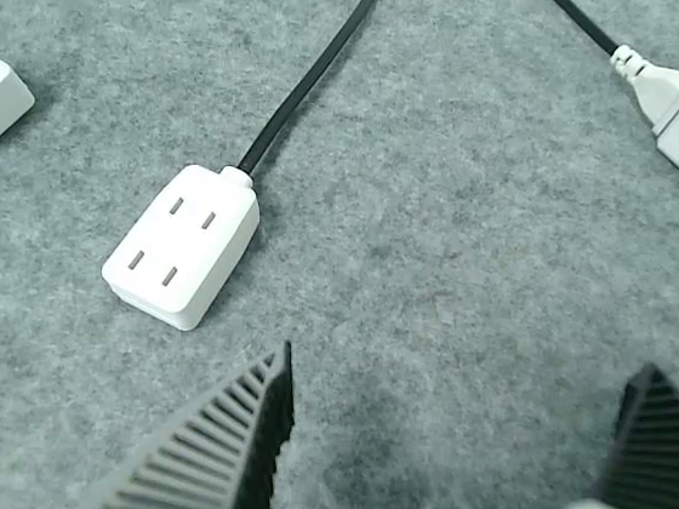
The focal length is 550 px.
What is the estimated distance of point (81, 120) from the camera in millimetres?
187

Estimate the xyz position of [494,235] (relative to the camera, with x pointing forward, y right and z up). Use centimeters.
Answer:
(18.4, 5.2, 0.6)

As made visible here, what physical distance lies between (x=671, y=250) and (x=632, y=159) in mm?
37

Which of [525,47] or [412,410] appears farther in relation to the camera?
[525,47]

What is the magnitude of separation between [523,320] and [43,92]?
0.178 meters

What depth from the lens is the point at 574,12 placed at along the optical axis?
0.225 meters

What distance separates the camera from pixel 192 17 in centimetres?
21.1

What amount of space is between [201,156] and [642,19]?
190 millimetres

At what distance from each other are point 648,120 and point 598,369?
0.100m

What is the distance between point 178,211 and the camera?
0.526ft

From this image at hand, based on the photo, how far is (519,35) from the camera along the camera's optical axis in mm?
222

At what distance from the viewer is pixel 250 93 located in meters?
0.199

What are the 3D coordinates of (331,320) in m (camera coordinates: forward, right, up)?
(0.167, -0.002, -0.020)

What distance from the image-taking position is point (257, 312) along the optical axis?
6.55 inches

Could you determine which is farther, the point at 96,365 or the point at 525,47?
the point at 525,47

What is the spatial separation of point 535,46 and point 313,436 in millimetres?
173

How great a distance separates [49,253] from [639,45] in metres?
0.235

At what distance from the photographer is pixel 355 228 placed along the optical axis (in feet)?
0.593

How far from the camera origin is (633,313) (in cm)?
17.6

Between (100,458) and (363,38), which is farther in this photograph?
(363,38)

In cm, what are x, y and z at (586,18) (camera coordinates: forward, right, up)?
(22.3, 9.9, 9.5)
